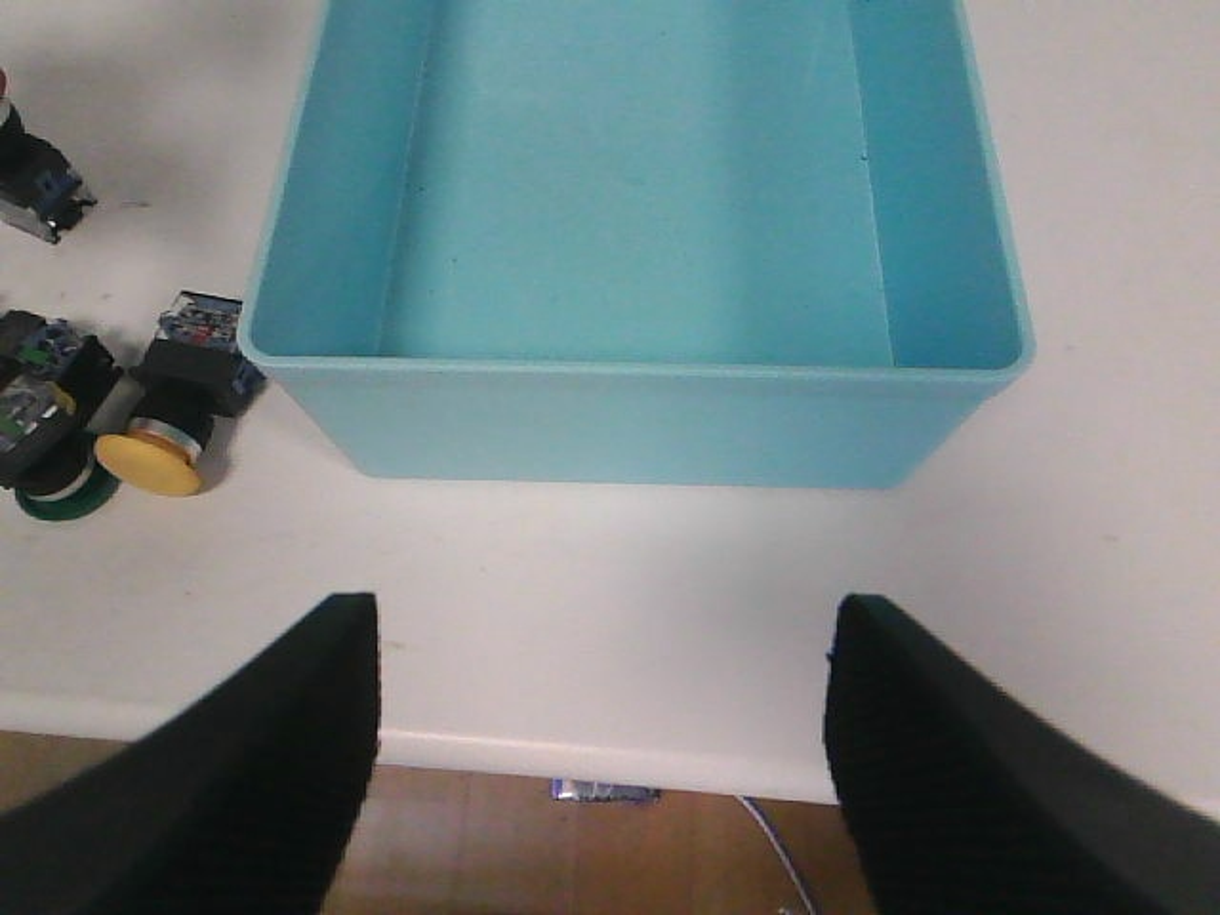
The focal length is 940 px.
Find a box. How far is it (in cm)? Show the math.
Location: (637, 410)
Opposite edges: (265, 244), (1009, 244)
Size in the image = 1009 - 265 = 744 px
True size ~ 23.1 cm
Distance = focal length * true size / size in the image = 940 * 23.1 / 744 = 29.2 cm
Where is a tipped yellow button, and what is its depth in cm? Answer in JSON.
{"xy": [153, 462], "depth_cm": 34.3}
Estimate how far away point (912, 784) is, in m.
0.09
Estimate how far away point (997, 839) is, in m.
0.07
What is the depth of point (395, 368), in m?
0.28
